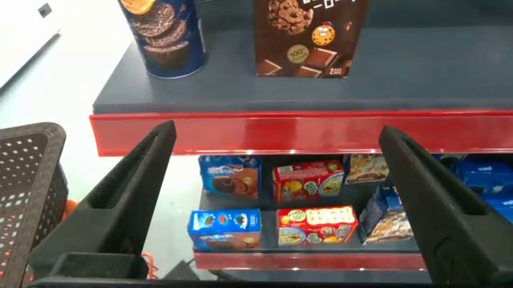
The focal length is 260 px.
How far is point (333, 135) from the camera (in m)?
0.231
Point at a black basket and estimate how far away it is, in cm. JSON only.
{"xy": [40, 196], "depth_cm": 23.1}
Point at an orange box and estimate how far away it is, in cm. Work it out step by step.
Position in the image: (323, 224)
Edges: (278, 227), (357, 223)
Span in the image = sqrt((357 - 278)**2 + (227 - 223)**2) = 79 px
Physical span ~ 14.1 cm
Distance from the camera = focal length * physical span / span in the image = 260 * 14.1 / 79 = 46.4 cm
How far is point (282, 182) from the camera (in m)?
0.529
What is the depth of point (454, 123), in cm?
22.3
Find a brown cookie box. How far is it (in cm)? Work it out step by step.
Position in the image: (289, 56)
Edges: (255, 38), (357, 38)
Span in the image = 357 - 255 = 102 px
Physical span ~ 8.3 cm
Distance from the camera = focal length * physical span / span in the image = 260 * 8.3 / 102 = 21.2 cm
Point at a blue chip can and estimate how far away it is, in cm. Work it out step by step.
Position in the image: (164, 20)
Edges: (136, 40), (201, 30)
Span in the image = sqrt((201 - 136)**2 + (40 - 30)**2) = 66 px
Physical span ~ 5.7 cm
Distance from the camera = focal length * physical span / span in the image = 260 * 5.7 / 66 = 22.5 cm
